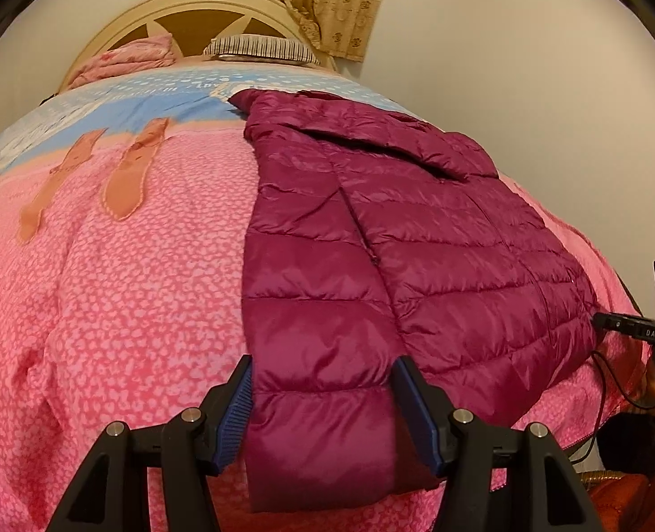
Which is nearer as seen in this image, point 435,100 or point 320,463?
point 320,463

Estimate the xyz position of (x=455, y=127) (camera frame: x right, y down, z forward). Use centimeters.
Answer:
(86.2, -95.3, 156.3)

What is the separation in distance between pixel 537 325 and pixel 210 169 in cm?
30.2

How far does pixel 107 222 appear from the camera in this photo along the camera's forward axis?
14.8cm

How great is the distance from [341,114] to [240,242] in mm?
265

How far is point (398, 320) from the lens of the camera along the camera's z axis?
0.475 feet

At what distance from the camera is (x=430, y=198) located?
243 millimetres

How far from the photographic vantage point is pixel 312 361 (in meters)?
0.114

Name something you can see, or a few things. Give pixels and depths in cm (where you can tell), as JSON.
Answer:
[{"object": "striped pillow", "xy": [261, 49]}, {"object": "magenta puffer jacket", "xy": [394, 258], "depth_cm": 17.1}, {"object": "pink bed cover", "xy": [143, 294], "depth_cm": 12.4}]

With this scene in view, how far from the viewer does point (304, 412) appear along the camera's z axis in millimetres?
99

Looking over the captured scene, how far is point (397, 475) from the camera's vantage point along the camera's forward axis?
87 millimetres

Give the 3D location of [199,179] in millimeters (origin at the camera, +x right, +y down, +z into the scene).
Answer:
(-107, -75, 208)

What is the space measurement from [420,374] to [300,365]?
0.050m

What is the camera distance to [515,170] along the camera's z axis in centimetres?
121.9

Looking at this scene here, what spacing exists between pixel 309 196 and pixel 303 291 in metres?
0.086

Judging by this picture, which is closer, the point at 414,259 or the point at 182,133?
the point at 414,259

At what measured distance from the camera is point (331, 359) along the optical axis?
11.7 centimetres
